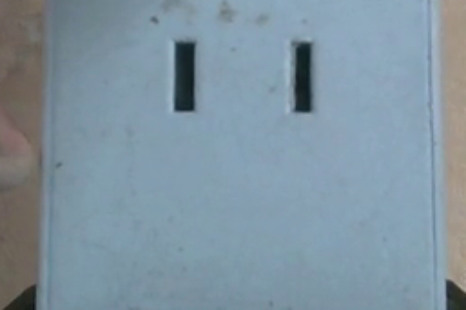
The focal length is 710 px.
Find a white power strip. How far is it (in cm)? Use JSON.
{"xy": [240, 290], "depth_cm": 7.5}
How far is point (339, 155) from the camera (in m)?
0.076
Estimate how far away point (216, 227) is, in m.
0.075
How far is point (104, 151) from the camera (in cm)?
7.6
